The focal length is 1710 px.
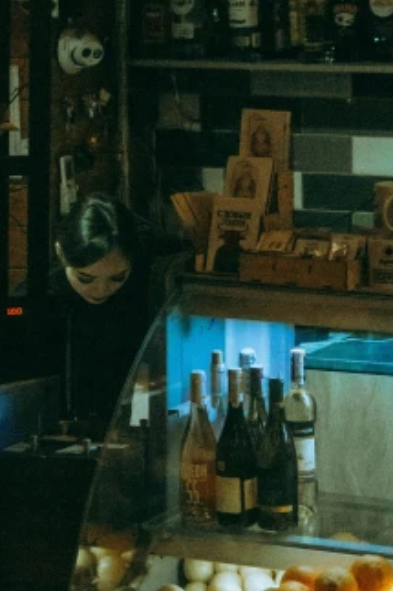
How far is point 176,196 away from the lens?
13.0 feet

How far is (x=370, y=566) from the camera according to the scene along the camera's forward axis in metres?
3.40

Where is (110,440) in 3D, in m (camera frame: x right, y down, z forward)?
(-0.18, 0.30, 3.58)

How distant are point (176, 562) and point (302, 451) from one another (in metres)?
0.37

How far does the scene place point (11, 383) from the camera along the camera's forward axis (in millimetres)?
4702

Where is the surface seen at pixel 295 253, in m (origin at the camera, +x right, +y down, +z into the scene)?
(0.21, -0.09, 3.71)

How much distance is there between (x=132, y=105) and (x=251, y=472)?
8.40ft

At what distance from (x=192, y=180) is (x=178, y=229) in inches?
12.1

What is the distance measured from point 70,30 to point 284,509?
2715mm

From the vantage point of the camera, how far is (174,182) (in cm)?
617

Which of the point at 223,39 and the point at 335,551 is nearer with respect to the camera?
the point at 335,551

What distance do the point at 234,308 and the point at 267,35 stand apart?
79.3 inches

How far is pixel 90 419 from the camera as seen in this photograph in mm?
4908

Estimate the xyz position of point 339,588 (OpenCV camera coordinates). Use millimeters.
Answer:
(279, 574, 3387)

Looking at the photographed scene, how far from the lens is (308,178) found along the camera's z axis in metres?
5.96

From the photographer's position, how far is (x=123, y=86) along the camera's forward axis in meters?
6.01

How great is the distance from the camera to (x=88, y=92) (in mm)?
6018

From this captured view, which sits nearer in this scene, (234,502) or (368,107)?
(234,502)

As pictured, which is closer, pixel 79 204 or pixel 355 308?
pixel 355 308

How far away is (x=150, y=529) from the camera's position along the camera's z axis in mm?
3634

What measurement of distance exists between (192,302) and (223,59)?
195cm

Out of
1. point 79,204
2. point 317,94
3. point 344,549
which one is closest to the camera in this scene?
point 344,549

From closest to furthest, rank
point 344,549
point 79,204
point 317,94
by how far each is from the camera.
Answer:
point 344,549 < point 79,204 < point 317,94
